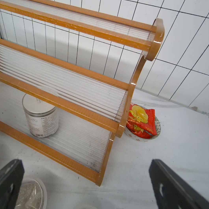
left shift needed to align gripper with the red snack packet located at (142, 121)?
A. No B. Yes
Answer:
A
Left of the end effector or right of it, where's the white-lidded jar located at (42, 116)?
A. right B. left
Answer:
B
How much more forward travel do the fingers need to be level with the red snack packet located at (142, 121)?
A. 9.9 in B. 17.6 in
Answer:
A
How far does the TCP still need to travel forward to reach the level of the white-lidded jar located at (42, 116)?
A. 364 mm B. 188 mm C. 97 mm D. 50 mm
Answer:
B
